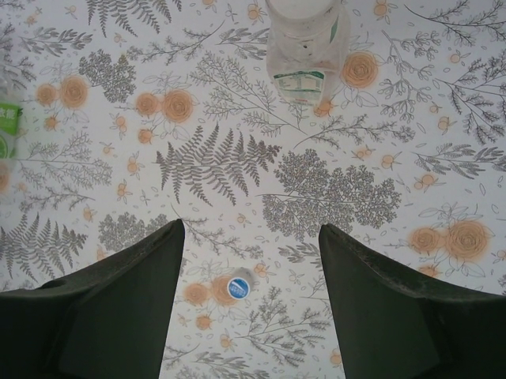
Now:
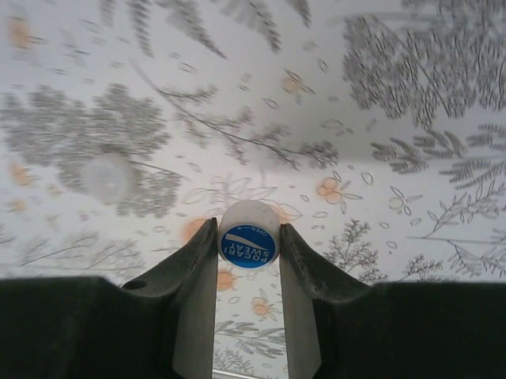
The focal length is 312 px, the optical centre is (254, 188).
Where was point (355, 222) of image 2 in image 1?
[273, 287]
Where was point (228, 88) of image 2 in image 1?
[213, 219]
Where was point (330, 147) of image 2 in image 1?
[259, 248]
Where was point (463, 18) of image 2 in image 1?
[308, 197]
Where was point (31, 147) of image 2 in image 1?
[111, 241]
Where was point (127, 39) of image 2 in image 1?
[170, 195]
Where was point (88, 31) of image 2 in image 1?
[153, 191]
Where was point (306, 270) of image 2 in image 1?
on the gripper
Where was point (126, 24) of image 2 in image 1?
[170, 189]
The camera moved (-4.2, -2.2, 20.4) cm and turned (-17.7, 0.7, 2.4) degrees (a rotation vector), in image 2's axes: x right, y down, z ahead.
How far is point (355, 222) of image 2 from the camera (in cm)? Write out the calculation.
Match in image 1: (273, 287)
Lens distortion: small
Corrected for the turn = (273, 287) rotated by (17.7, -0.7, -2.4) degrees = (270, 187)
Disparity in x = 270 − 355 = -85 px
Pixels from centre = 270 − 254 = 16 px
Depth = (focal length × move right − pixels from centre × move ahead) ÷ disparity = (312 × (-4.2) − 16 × 20.4) ÷ (-85) = (-1310.4 − 326.4) ÷ (-85) = -1636.8 ÷ (-85) = 19.3 cm
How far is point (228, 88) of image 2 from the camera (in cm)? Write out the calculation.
Match in image 1: (213, 219)
Lens distortion: small
Corrected for the turn = (213, 219) rotated by (17.7, -0.7, -2.4) degrees = (208, 123)
Disparity in y = 123 − 88 = 35 px
Pixels from centre = 123 − 188 = -65 px
Depth = (focal length × move down − pixels from centre × move ahead) ÷ disparity = (312 × (-2.2) − (-65) × 20.4) ÷ 35 = (-686.4 − (-1326)) ÷ 35 = 639.6 ÷ 35 = 18.3 cm
